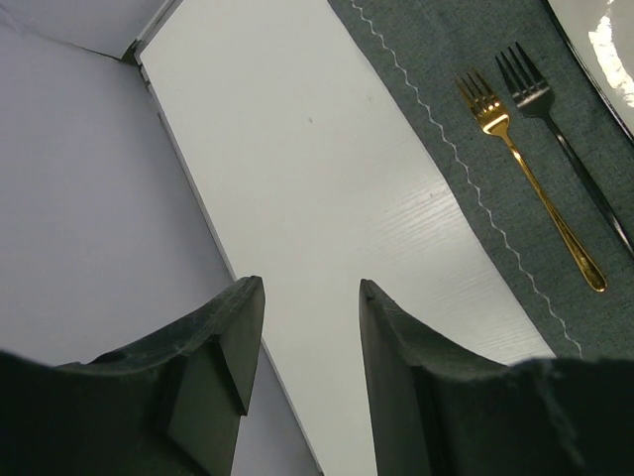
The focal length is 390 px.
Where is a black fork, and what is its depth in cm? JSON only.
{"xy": [533, 96], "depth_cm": 31.7}
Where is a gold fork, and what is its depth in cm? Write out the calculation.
Location: (489, 111)
Edge pixels: (466, 74), (600, 292)
Size in the image = sqrt((600 - 466)^2 + (292 - 74)^2) = 256 px
Actual size ≈ 21.2 cm
Distance from the camera = focal length * actual size / size in the image = 390 * 21.2 / 256 = 32.3 cm
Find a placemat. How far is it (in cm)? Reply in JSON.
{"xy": [419, 44], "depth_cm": 35.9}
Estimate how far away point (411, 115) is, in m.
0.371
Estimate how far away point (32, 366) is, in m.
0.037
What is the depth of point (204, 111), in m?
0.507
